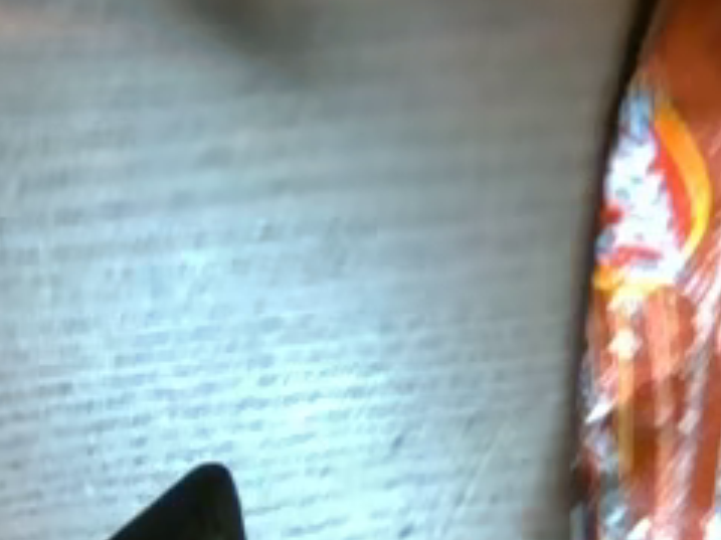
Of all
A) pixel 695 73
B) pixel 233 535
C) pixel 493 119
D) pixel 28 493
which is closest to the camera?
pixel 233 535

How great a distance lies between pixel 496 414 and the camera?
0.545 feet

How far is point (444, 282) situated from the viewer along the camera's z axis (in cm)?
15.3

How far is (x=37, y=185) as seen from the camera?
0.142 meters

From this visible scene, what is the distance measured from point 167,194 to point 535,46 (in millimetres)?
56

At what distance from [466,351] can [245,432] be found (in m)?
0.037

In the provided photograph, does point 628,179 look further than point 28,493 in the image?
No

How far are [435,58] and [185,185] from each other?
0.040 m

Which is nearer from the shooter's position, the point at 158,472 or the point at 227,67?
the point at 227,67

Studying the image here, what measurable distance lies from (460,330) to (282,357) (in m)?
0.028

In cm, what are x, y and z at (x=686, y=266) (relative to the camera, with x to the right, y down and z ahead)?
(4.6, 0.0, 13.5)

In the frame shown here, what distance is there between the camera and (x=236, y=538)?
0.098 m

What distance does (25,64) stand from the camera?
0.134 m

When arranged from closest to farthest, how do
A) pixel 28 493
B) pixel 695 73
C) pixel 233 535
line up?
pixel 233 535 → pixel 695 73 → pixel 28 493

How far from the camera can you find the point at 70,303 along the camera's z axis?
15.0 cm

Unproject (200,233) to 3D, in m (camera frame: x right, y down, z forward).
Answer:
(-0.022, -0.006, 0.147)

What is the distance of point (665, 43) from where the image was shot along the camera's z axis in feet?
0.403

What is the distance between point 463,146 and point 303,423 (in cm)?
5.3

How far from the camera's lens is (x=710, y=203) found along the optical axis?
0.128 meters

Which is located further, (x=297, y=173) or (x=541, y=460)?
(x=541, y=460)

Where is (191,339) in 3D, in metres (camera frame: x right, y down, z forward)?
(-0.025, 0.010, 0.155)

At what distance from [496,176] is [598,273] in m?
0.021

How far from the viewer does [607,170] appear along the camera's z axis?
13.8 cm
